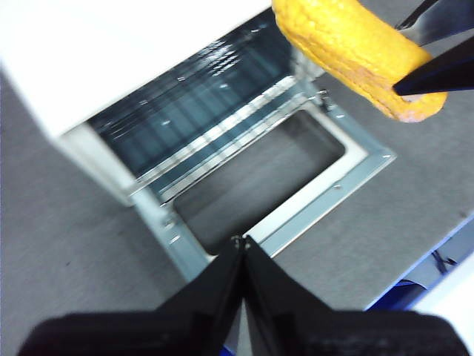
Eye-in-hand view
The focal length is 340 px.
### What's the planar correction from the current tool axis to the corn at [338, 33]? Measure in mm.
42 millimetres right, then 79 millimetres up

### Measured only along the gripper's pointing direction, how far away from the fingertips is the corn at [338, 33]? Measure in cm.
approximately 6.0 centimetres

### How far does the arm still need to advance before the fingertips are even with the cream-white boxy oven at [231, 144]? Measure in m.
approximately 0.337 metres

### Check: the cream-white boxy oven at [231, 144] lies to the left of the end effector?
yes

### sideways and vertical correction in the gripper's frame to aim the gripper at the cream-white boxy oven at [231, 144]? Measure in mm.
16 millimetres left, then 46 millimetres down

